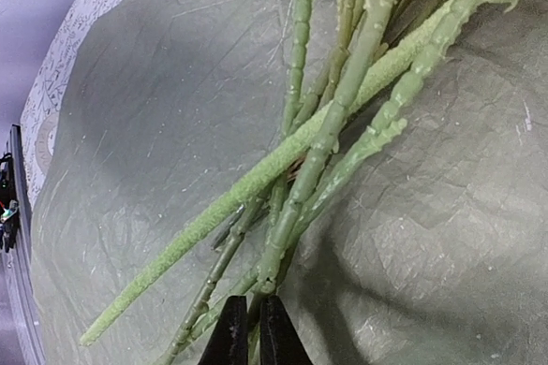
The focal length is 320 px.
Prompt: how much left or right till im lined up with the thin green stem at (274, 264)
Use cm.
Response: The lateral shift required before the jaws line up with the thin green stem at (274, 264) is 0.6 cm to the right.

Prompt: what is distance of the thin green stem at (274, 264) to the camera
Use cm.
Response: The depth of the thin green stem at (274, 264) is 8.8 cm.

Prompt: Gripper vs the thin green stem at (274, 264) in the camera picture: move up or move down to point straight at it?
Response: As shown by the wrist cam, the gripper reaches the thin green stem at (274, 264) in aim by moving up.

